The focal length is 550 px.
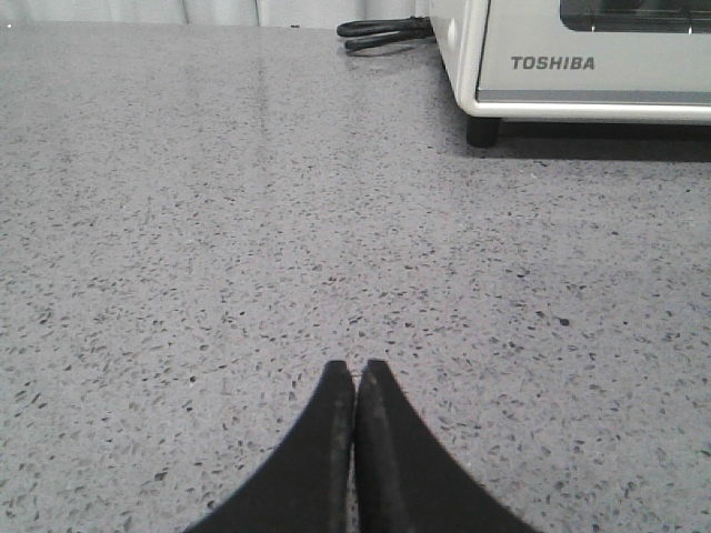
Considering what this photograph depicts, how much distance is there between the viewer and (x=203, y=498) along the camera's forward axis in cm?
14.6

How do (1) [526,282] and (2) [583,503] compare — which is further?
(1) [526,282]

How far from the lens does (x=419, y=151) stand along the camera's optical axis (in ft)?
1.04

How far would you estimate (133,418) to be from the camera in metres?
0.17

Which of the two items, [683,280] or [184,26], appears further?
[184,26]

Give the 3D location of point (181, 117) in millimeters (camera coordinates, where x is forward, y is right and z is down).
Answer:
(368, -117, -85)

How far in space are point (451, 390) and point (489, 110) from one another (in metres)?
0.17

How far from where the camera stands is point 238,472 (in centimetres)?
15.2

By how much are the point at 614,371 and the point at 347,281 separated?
0.327 feet

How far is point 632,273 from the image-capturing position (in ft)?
0.72

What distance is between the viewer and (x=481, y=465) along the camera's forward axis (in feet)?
0.50

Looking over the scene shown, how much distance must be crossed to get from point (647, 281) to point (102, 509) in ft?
0.65

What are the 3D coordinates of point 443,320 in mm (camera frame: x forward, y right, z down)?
(199, 32, 28)

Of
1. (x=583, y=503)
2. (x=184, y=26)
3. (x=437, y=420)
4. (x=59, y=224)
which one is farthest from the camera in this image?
(x=184, y=26)

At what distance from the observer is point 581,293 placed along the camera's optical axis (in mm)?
209

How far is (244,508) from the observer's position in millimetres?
65

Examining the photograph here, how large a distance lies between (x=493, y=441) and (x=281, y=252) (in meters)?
0.12

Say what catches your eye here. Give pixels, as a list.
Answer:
- black cable (383, 31)
